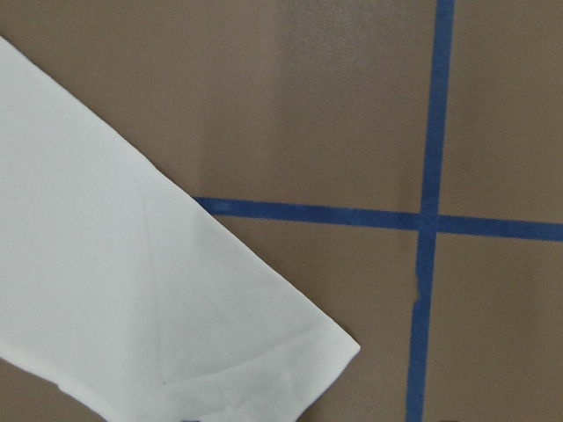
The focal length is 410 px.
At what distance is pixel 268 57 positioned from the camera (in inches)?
9.50

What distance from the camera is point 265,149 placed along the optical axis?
9.51 inches

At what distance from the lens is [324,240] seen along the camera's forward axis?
23.9 centimetres

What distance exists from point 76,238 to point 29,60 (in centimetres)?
11.6

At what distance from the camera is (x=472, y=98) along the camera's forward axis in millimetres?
232

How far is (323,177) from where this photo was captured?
23.9 cm

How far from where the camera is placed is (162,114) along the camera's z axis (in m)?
0.247

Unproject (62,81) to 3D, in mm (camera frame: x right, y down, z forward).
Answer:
(-136, -80, 252)

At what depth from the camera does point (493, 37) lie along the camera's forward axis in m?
0.231

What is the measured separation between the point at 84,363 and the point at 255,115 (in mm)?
185

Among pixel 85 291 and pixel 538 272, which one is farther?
pixel 85 291

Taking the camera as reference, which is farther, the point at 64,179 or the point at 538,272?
the point at 64,179

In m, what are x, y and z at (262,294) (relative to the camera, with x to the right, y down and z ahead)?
(-0.012, 0.050, 0.241)

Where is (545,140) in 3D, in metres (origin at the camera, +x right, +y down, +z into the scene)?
(0.148, -0.039, 0.229)

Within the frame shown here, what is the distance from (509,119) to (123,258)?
241 millimetres

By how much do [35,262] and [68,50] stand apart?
0.133 metres

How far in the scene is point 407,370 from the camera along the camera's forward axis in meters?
0.235

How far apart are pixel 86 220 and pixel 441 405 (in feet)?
0.779

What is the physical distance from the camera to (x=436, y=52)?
0.234 metres

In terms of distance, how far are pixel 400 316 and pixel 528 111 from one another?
137mm
